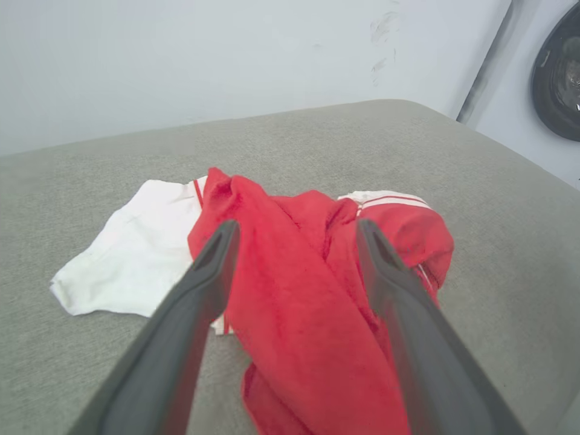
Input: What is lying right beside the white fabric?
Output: Red fabric
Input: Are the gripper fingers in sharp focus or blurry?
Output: Blurry
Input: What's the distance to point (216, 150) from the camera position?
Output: 38.1 cm
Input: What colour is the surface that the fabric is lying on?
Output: Grey
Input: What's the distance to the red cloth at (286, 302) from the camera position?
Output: 18.2 cm
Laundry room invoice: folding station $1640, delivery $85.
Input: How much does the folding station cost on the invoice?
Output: $1640
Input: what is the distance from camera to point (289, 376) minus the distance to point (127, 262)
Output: -6.9 cm
